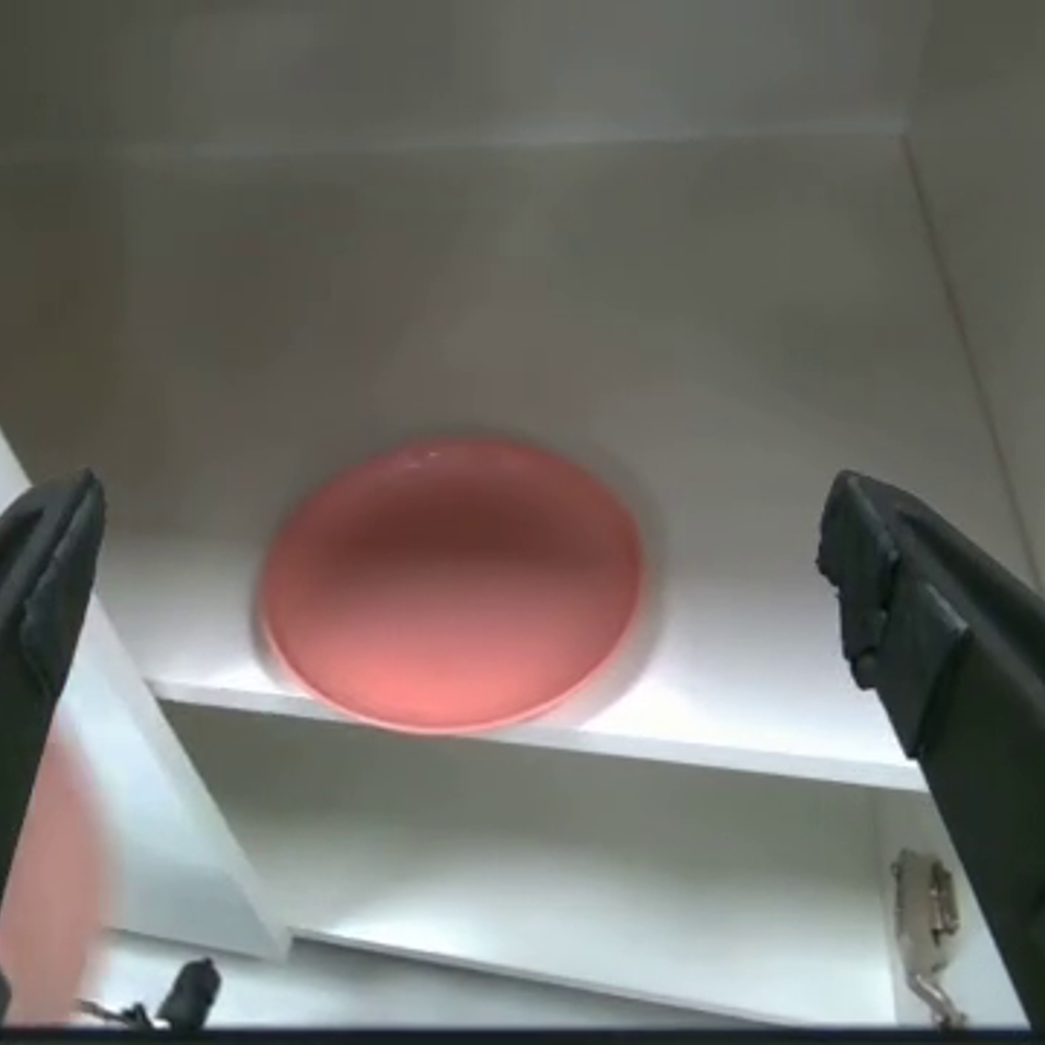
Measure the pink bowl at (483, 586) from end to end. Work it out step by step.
Real span: about 16.8 cm
Edges: (262, 586), (640, 586)
Apparent span = 640 - 262 = 378 px
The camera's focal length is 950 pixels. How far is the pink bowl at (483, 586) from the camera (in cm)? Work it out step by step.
Depth = focal length * real span / apparent span = 950 * 16.8 / 378 = 42.2 cm
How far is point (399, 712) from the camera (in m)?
0.387
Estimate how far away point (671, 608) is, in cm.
41.0
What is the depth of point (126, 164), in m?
0.765
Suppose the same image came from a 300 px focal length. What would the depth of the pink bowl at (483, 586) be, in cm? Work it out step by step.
Depth = focal length * real span / apparent span = 300 * 16.8 / 378 = 13.3 cm
